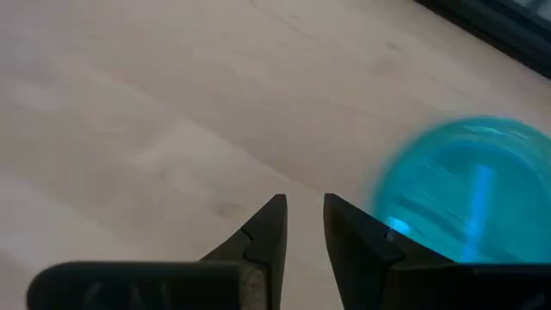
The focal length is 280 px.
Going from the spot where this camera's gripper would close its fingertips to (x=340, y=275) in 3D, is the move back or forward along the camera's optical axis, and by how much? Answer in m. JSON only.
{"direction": "back", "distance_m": 0.024}

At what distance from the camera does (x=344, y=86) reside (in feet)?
0.671

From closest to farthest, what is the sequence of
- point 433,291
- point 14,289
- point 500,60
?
point 433,291, point 14,289, point 500,60

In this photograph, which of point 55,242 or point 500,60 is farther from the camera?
point 500,60

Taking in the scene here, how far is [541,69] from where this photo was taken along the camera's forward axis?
197 millimetres

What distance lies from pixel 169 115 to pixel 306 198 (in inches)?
4.51

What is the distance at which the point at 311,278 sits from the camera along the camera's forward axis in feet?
0.650

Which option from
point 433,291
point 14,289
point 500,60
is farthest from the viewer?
point 500,60

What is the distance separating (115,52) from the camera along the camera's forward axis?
197mm

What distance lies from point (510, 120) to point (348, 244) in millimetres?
213

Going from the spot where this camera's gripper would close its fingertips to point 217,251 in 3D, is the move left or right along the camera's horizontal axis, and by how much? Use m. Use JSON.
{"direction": "left", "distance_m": 0.024}

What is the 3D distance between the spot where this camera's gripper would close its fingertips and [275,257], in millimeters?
45

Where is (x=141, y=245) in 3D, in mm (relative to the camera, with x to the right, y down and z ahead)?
(-94, 62, 193)

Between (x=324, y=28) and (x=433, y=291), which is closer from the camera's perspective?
(x=433, y=291)

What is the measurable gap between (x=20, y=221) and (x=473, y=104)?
336 mm

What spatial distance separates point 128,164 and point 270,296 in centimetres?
17.0

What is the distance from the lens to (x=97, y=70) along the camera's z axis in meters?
0.195

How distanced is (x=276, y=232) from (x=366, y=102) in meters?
0.160

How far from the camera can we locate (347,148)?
0.203 metres

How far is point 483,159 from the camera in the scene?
203mm

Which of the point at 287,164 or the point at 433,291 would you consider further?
the point at 287,164

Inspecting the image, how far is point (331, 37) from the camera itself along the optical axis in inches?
8.09

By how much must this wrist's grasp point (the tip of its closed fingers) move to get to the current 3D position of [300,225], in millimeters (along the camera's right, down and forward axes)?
(7, 30, 90)

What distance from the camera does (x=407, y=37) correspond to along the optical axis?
0.208 metres

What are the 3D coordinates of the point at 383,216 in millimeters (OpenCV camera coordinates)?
(78, 43, 201)

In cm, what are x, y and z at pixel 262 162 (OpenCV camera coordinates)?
(-1.0, 0.3, 19.9)

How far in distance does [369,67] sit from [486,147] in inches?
4.13
